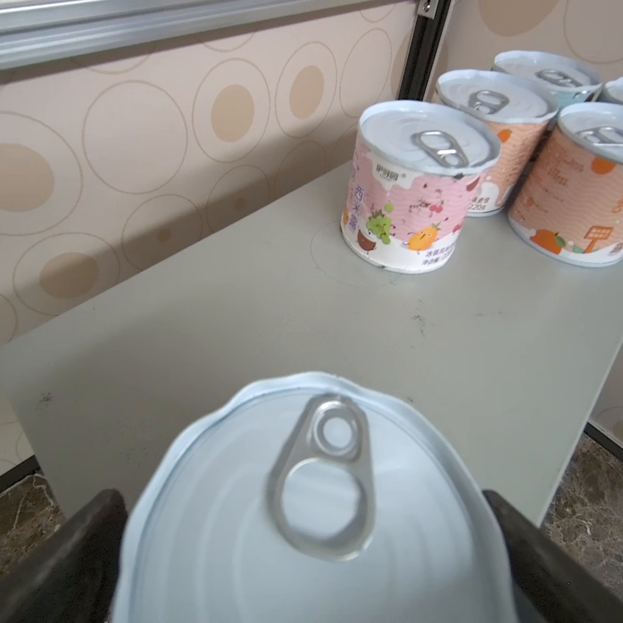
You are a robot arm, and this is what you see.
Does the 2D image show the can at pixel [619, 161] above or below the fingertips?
above
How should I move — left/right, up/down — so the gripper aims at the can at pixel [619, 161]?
right 0.166m, up 0.072m
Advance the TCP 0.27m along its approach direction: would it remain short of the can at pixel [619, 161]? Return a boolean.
false
